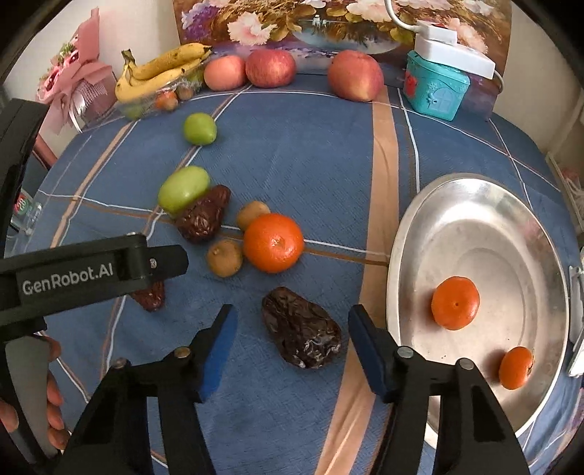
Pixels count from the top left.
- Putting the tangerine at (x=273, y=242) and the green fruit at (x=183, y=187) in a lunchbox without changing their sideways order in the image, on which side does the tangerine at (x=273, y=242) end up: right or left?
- right
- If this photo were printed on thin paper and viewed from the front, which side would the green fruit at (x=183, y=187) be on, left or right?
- left
